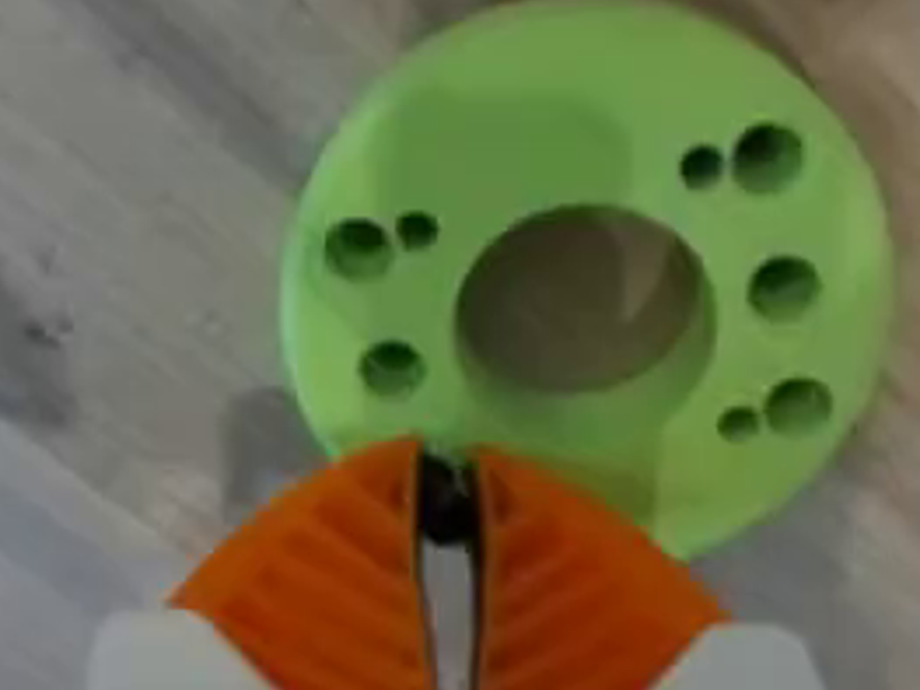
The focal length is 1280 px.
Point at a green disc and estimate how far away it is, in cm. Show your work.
Position in the image: (585, 99)
Opposite edges: (314, 172), (884, 343)
Size in the image = √((884 - 314)² + (343 - 172)²) = 595 px
Real size ≈ 8.5 cm
Depth = focal length · real size / size in the image = 1280 · 8.5 / 595 = 18.3 cm
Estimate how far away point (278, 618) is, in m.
0.15
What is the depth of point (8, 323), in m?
0.21
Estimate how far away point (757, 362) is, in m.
0.19
